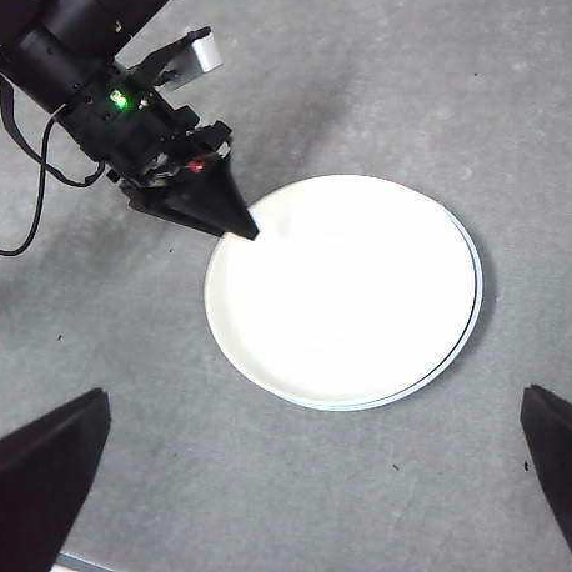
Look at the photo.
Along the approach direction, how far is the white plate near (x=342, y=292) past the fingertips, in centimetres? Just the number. 31.2
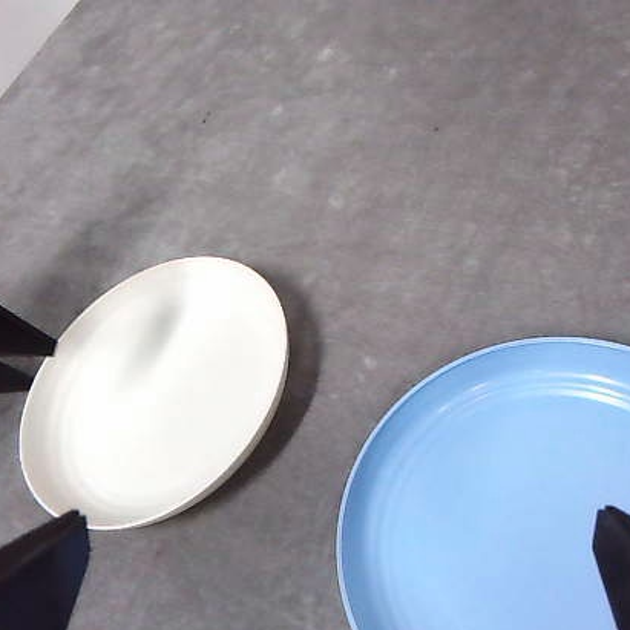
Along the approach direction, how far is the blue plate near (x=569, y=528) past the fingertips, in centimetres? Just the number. 17.5
